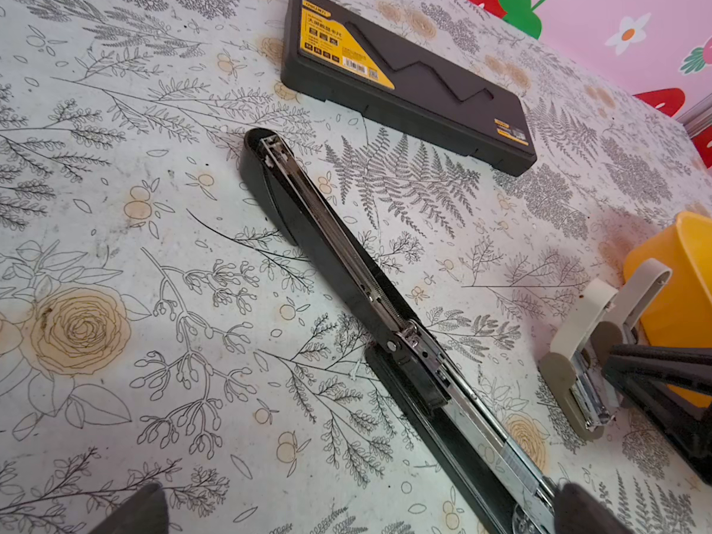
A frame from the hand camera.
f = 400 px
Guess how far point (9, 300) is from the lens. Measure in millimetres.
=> Point (9, 300) sits about 175 millimetres away.
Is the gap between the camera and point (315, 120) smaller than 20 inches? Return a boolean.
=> true
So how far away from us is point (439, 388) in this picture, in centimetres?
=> The depth is 21.5 centimetres.
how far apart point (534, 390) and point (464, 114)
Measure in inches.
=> I'd say 8.9 inches.
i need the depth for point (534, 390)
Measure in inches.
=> The depth is 11.2 inches.
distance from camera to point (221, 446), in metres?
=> About 0.184 metres from the camera.
